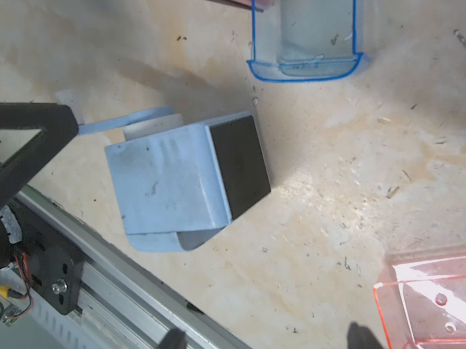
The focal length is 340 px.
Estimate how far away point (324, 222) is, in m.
0.200
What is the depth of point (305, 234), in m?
0.208
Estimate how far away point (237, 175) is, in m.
0.177
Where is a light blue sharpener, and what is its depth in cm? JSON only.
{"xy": [187, 171], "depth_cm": 16.9}
